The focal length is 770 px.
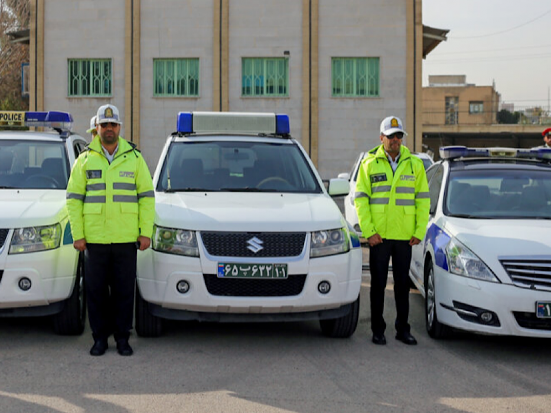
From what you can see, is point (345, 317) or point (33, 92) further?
point (33, 92)

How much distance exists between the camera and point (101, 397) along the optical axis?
16.1 ft

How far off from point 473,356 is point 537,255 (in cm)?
96

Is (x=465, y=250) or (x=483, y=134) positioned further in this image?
(x=483, y=134)

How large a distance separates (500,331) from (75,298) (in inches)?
135

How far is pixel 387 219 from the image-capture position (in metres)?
6.43

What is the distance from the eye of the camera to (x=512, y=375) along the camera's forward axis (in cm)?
554

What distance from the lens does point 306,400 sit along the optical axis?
192 inches

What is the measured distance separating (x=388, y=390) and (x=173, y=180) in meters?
3.03

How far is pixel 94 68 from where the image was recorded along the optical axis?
27.6 metres

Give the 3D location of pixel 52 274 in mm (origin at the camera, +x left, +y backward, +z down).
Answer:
(1766, -6122, 537)

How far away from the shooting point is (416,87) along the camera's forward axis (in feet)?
87.2

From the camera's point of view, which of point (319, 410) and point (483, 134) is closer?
point (319, 410)

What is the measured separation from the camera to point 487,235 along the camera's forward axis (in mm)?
6213

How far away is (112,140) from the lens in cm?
597

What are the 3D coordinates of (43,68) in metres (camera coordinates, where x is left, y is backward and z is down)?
(8.21, -27.37, -4.89)

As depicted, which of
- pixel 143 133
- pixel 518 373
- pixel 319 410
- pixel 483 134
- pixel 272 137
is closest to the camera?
pixel 319 410

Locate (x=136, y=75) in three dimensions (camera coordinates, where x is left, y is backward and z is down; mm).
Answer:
(4893, -27039, -4594)

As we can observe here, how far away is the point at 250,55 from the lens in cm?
2694

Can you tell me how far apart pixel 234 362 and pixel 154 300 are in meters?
0.80

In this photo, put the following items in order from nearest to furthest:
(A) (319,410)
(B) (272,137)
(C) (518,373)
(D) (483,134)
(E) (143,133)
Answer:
(A) (319,410)
(C) (518,373)
(B) (272,137)
(E) (143,133)
(D) (483,134)

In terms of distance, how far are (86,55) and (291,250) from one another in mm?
23201

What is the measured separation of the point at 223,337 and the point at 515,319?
239cm
